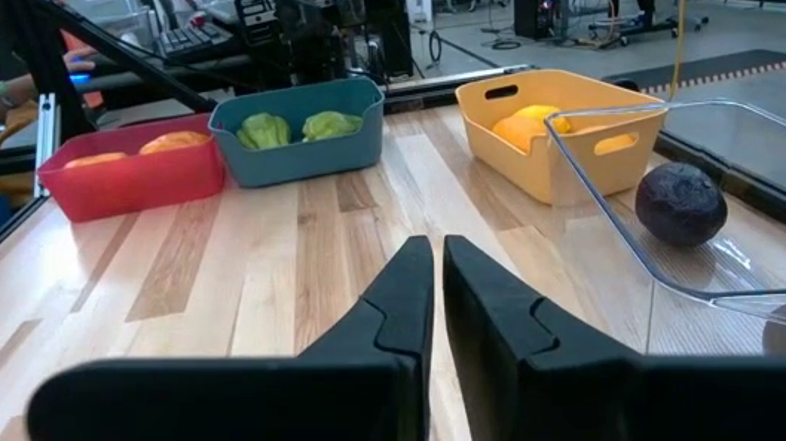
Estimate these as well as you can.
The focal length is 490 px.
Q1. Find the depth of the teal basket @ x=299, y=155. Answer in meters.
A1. Around 0.551 meters.

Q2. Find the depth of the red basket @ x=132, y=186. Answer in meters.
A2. Around 0.531 meters.

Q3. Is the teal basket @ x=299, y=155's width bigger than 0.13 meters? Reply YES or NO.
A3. YES.

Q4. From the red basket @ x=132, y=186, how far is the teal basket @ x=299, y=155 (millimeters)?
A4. They're about 185 millimeters apart.

